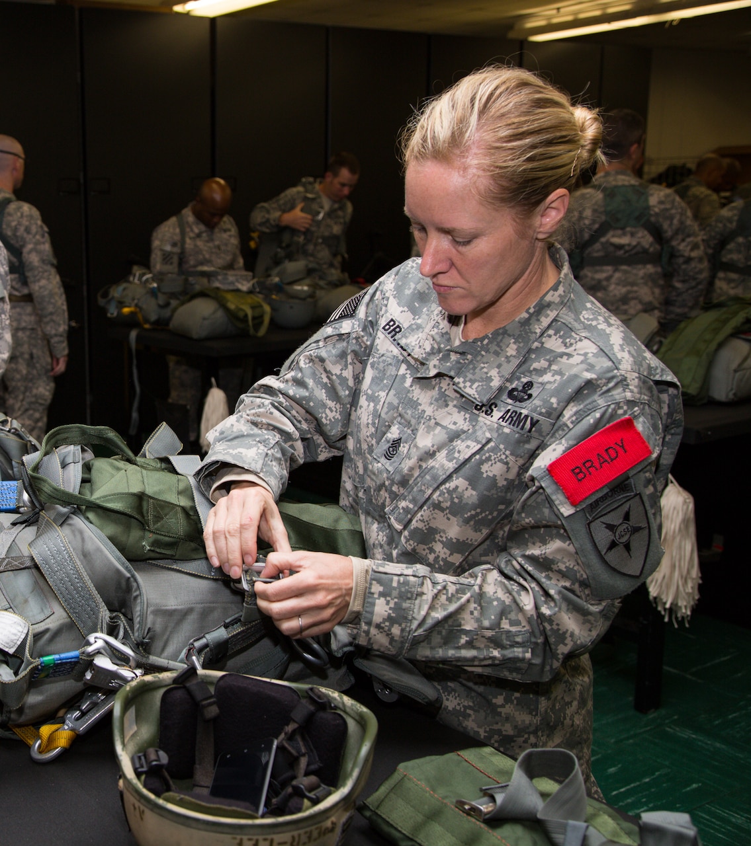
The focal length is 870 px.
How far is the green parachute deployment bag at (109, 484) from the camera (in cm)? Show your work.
Edge pixels: (42, 442), (205, 550)
Real size ≈ 24.3 cm
Size in the image = sqrt((205 - 42)^2 + (550 - 442)^2) = 196 px
Distance from the camera = focal length * real size / size in the image = 870 * 24.3 / 196 = 107.9 cm
